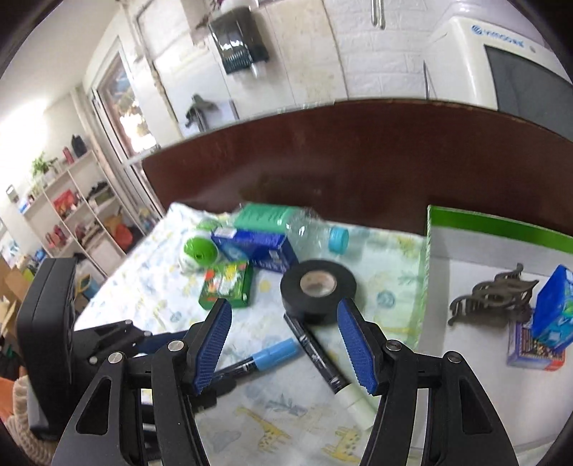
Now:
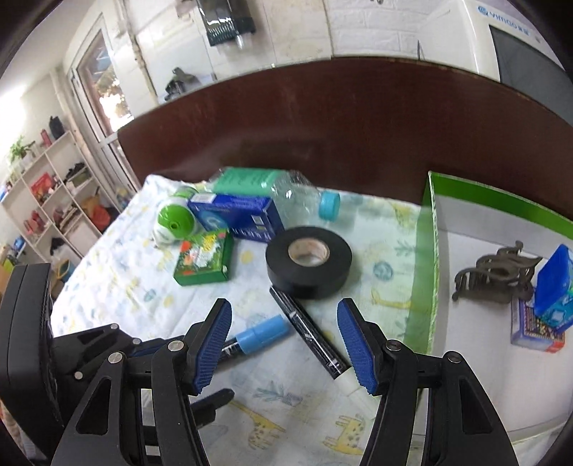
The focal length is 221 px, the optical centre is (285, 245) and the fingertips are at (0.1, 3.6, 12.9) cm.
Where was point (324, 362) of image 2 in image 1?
[327, 379]
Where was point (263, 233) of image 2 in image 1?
[279, 266]
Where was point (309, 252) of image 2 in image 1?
[319, 283]
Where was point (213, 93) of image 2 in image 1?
[231, 134]
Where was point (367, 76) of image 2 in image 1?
[368, 119]
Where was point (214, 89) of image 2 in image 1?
[232, 130]
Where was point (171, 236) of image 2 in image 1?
[196, 264]
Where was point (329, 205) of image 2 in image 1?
[337, 240]
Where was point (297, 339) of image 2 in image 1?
[306, 359]
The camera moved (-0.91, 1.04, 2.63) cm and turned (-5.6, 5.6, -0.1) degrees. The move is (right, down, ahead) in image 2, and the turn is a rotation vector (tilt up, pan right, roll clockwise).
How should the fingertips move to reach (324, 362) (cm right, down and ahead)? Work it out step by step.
Same point in image 1: (327, 379)
Lens distortion: too large to triangulate
Depth ≈ 13.5 cm
Right of the camera ≈ 2.7 cm
Down from the camera ≈ 8.1 cm
From the fingertips = (right, down, depth) - fingertips = (2.7, 8.1, 13.5) - (0.1, 3.6, 12.9) = (2.6, 4.5, 0.6) cm
Between the fingers? no
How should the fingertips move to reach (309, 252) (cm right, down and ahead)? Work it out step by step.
Same point in image 1: (319, 283)
Lens distortion: small
Without the rotation = (319, 283) rotated by (5.6, -5.6, 0.1) degrees = (297, 261)
Parallax in x = 297 - 309 = -12 px
Pixels from centre = 297 - 285 = 12 px
Depth = (focal length * move right - pixels from centre * move ahead) / parallax = (221 * (-0.91) - 12 * 2.63) / (-12) = (-201.11 - 31.56) / (-12) = -232.67 / (-12) = 19.4 cm
Right of the camera = (x - centre x) * depth / focal length = (309 - 285) * 19.4 / 221 = 2.1 cm
Down from the camera = (y - centre y) * depth / focal length = (252 - 245) * 19.4 / 221 = 0.6 cm
From the fingertips = (right, down, depth) - fingertips = (2.1, 0.6, 19.4) - (0.1, 3.6, 12.9) = (2.0, -3.0, 6.5) cm
Between the fingers? no
